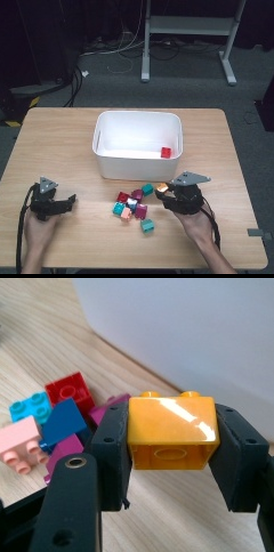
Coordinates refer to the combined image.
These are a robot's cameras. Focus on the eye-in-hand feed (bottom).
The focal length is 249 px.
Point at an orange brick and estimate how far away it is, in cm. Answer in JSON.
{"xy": [173, 432], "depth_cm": 9.3}
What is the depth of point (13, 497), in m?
0.177
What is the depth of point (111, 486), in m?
0.078
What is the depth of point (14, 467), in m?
0.177
